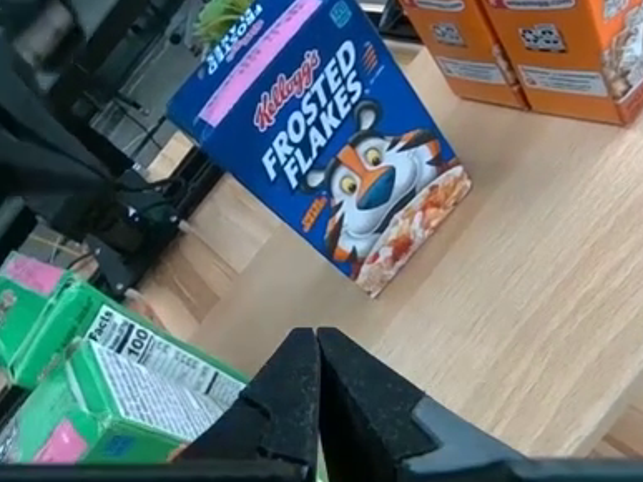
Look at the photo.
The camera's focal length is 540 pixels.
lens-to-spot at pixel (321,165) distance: 0.207 meters
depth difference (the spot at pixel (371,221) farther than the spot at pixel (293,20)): 0.053 meters
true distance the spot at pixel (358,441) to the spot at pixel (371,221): 0.164 meters
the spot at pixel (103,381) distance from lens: 0.148 meters
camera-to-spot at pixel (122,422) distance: 0.139 meters
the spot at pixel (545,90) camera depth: 0.242 meters
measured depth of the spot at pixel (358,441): 0.075 meters
